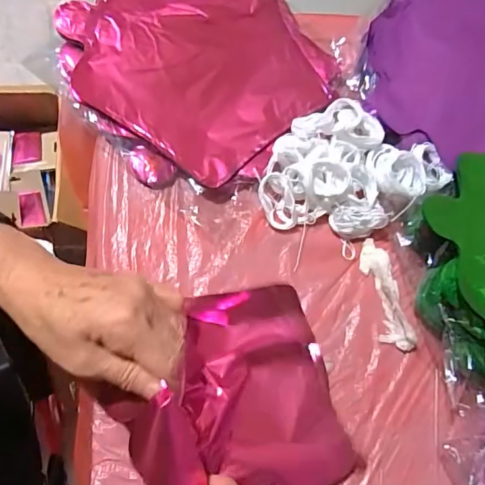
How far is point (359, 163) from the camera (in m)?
0.408
